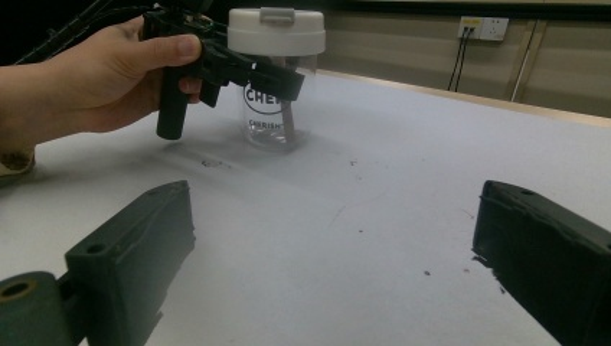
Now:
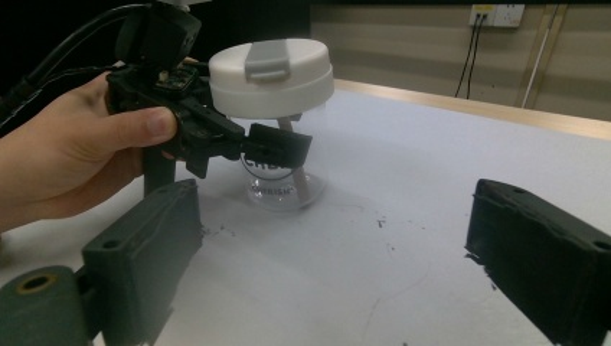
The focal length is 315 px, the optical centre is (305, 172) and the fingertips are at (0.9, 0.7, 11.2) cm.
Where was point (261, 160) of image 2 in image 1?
[262, 90]
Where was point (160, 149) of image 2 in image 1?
[180, 78]
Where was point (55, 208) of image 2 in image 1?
[94, 118]
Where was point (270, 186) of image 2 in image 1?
[264, 120]
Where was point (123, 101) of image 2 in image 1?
[157, 33]
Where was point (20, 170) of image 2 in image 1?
[70, 79]
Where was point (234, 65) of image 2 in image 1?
[251, 11]
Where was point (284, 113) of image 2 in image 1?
[285, 53]
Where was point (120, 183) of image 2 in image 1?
[143, 111]
